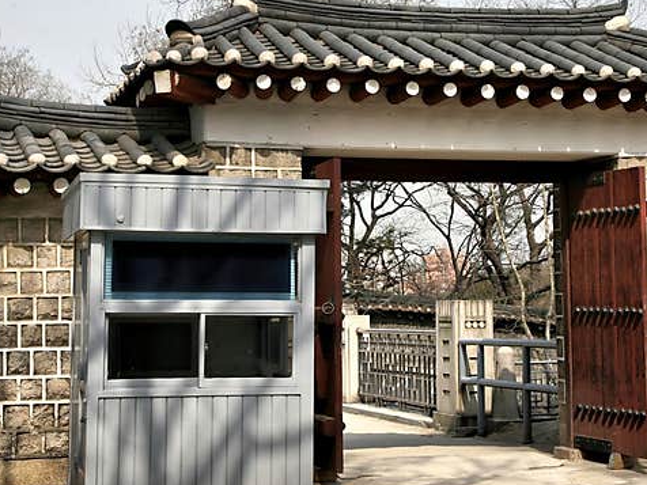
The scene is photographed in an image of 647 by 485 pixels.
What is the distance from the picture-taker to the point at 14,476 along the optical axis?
320 inches

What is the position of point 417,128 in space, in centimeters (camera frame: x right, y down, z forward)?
(73, -88, 883)

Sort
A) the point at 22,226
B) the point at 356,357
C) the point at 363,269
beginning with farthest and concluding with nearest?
the point at 363,269, the point at 356,357, the point at 22,226

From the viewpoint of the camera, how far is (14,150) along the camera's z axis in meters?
8.06

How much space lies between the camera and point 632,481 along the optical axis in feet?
27.0

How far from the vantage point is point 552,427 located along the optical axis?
12.5 metres

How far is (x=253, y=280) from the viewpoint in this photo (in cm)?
660

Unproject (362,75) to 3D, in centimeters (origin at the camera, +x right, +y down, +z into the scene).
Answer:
(27, -118, 805)

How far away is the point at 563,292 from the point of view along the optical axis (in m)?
9.83

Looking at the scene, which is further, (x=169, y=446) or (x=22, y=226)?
(x=22, y=226)

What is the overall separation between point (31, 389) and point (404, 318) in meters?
14.1

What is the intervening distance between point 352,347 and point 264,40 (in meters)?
9.60

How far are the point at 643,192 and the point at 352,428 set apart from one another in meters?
6.67

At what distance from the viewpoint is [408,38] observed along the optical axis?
9124 millimetres

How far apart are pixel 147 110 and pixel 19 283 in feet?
5.73

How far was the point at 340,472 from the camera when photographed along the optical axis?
848cm

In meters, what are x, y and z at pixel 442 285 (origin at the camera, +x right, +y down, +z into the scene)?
(3.67, 1.34, 35.19)

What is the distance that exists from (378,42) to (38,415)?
12.3ft

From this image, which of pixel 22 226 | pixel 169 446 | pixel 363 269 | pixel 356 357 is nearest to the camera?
pixel 169 446

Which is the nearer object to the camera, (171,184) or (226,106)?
(171,184)

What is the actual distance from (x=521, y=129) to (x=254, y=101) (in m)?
2.14

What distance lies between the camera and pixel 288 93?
8226mm
